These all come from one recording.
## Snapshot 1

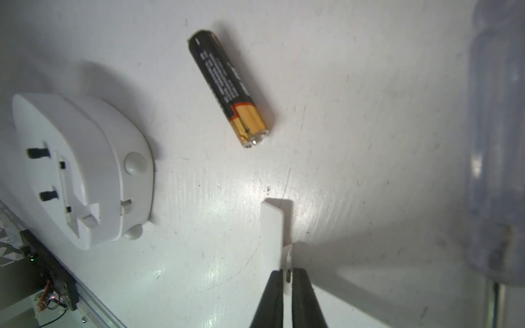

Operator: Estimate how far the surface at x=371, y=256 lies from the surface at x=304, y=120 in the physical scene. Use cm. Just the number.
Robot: 6.1
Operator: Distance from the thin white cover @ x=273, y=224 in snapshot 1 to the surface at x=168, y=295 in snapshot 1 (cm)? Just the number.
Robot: 14.5
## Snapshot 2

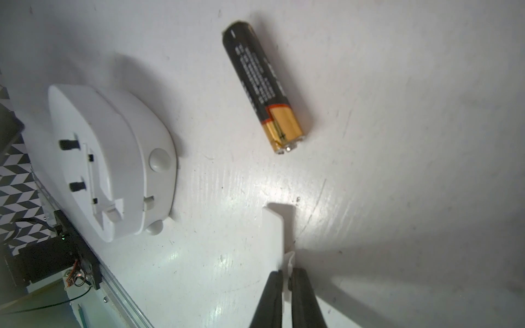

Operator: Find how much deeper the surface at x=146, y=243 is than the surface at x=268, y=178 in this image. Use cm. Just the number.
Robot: 9.8
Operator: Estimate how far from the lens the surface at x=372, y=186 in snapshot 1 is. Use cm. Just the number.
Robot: 7.2
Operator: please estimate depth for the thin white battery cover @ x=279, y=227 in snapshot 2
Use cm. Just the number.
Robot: 9.0
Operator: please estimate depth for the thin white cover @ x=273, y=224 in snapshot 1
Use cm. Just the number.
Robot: 9.4
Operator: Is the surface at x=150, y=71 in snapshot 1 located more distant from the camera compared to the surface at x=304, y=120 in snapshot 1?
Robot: Yes.
